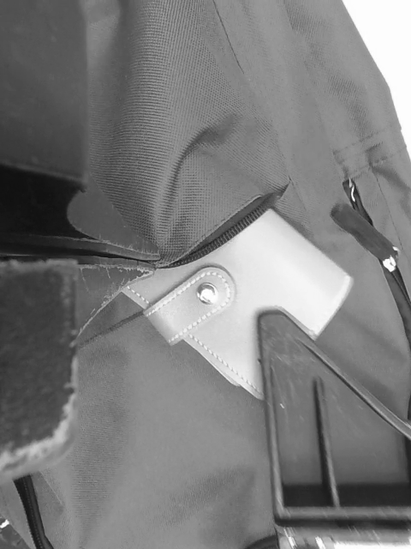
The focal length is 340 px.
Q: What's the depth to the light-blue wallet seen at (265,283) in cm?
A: roughly 16.2 cm
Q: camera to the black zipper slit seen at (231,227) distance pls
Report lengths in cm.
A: roughly 15.3 cm
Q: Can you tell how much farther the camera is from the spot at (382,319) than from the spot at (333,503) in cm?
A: roughly 9.2 cm
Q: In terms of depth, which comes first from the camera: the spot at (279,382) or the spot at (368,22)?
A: the spot at (279,382)
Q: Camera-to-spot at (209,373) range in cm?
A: roughly 20.7 cm
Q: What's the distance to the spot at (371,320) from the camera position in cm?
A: roughly 21.9 cm
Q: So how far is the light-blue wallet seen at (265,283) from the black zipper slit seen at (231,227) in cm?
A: roughly 3.2 cm
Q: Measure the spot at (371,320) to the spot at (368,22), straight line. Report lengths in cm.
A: roughly 20.9 cm
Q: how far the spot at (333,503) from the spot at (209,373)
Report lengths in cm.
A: roughly 9.6 cm
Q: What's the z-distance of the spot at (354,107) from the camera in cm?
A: roughly 20.9 cm
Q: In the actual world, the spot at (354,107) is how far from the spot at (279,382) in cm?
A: roughly 17.7 cm
